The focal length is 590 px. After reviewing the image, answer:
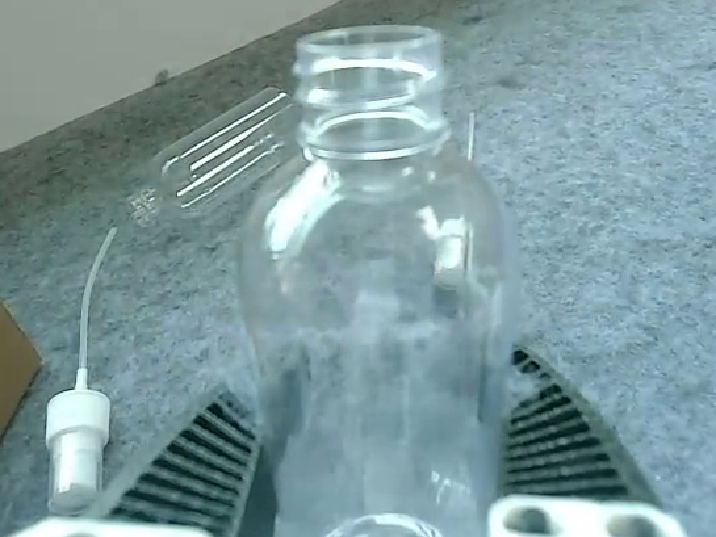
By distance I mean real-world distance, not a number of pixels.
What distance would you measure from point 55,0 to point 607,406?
40.7 cm

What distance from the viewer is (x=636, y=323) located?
0.240 meters

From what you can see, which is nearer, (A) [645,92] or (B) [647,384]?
(B) [647,384]

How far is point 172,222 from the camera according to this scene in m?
0.339

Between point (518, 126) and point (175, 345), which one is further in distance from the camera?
point (518, 126)

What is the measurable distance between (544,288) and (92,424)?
191 millimetres

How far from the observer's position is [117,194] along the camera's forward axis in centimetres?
37.1

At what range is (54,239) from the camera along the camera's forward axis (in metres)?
0.345

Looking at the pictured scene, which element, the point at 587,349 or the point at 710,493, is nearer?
the point at 710,493

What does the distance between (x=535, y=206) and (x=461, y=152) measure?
6.5 cm

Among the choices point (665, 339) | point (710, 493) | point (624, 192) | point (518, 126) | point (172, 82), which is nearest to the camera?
point (710, 493)

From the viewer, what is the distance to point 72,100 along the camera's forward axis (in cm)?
42.4

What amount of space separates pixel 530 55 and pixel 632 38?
71 mm

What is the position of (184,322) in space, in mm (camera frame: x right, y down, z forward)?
(-82, 25, 279)

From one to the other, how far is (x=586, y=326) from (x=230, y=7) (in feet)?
1.238

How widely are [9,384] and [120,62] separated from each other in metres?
0.274

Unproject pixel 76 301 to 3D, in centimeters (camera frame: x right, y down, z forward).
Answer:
(-14.4, 1.7, 30.2)

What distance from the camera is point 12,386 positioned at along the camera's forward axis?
24.9 cm

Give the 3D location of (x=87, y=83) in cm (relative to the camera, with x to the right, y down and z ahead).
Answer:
(-19.6, -13.4, 42.5)

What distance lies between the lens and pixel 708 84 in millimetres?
358

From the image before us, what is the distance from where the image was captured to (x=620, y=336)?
23.6cm

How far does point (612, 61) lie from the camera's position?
398 mm

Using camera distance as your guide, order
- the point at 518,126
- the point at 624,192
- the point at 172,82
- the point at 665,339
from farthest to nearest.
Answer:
the point at 172,82 > the point at 518,126 > the point at 624,192 > the point at 665,339
